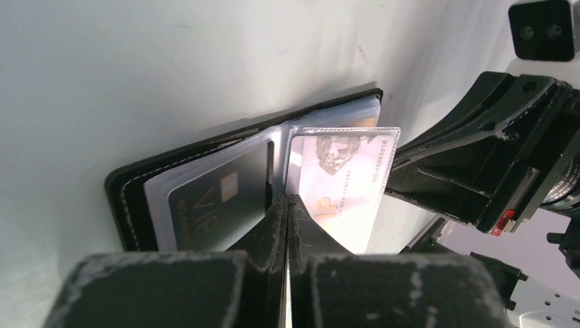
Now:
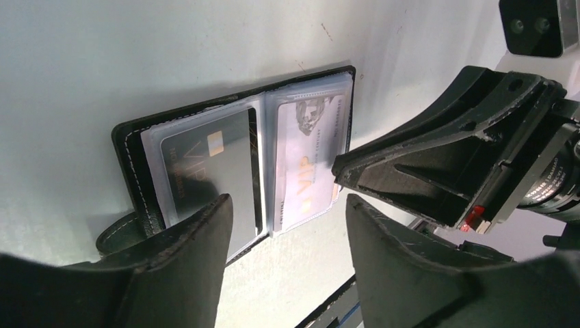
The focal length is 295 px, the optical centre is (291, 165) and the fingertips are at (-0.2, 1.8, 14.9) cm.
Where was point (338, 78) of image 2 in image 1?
[365, 104]
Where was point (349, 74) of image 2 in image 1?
[376, 99]
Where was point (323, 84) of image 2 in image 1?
[351, 111]
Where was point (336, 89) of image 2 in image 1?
[366, 117]
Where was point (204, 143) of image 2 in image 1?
[217, 188]
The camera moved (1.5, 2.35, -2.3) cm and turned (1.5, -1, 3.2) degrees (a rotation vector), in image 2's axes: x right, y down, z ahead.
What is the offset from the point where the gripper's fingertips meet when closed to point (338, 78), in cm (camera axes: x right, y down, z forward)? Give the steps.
Same point in image 1: (365, 104)
Lens distortion: small
With the camera's turn undone = (365, 104) rotated by (-1.5, 1, -3.2) degrees = (367, 108)
Shift in y = 108 - 78 = 30 px
Pixels from centre = 108 - 165 = -57 px
Depth = (focal length × move down - pixels from centre × move ahead) / shift = (295 × 2.35 - (-57) × (-2.3)) / 30 = (693.25 - 131.1) / 30 = 562.15 / 30 = 18.7 cm
Right of the camera = (x - centre x) × depth / focal length = (338 - 291) × 18.7 / 295 = 3.0 cm
Down from the camera = (y - centre y) × depth / focal length = (78 - 165) × 18.7 / 295 = -5.5 cm
Offset = (right, down, depth) - fingertips = (3.0, -5.5, 18.7) - (-0.2, 1.8, 14.9) = (3.2, -7.3, 3.8) cm
Is that point where the fingertips would close? no
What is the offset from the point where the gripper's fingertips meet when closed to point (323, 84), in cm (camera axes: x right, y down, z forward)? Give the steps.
Same point in image 1: (351, 111)
Lens distortion: small
With the camera's turn undone = (351, 111) rotated by (-1.5, 1, -3.2) degrees = (353, 115)
Shift in y = 115 - 84 = 31 px
Pixels from centre = 115 - 165 = -50 px
Depth = (focal length × move down - pixels from centre × move ahead) / shift = (295 × 2.35 - (-50) × (-2.3)) / 31 = (693.25 - 115) / 31 = 578.25 / 31 = 18.7 cm
Right of the camera = (x - centre x) × depth / focal length = (323 - 291) × 18.7 / 295 = 2.0 cm
Down from the camera = (y - centre y) × depth / focal length = (84 - 165) × 18.7 / 295 = -5.1 cm
Offset = (right, down, depth) - fingertips = (2.0, -5.1, 18.7) - (-0.2, 1.8, 14.9) = (2.2, -6.9, 3.8) cm
Is that point where the fingertips would close? no
